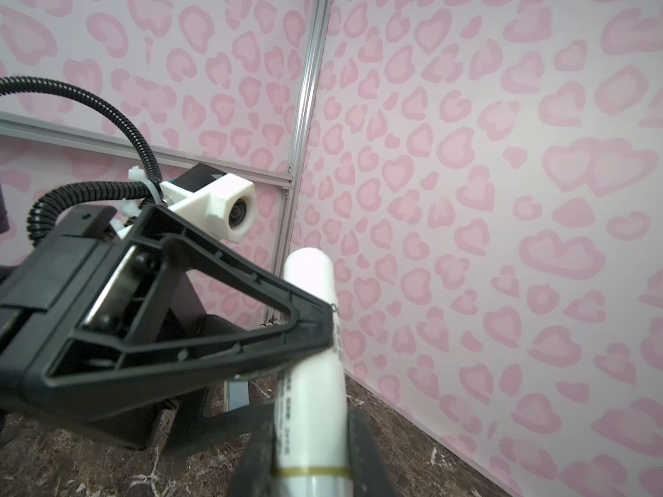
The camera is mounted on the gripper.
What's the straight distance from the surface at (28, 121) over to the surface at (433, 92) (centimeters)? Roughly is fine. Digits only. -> 69
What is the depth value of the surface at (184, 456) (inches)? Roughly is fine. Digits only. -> 5
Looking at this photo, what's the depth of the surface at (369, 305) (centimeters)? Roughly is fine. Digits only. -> 68
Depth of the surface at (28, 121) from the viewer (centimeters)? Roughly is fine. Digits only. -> 37
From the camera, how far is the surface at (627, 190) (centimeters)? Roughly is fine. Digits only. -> 43
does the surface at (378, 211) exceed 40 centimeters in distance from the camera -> Yep.
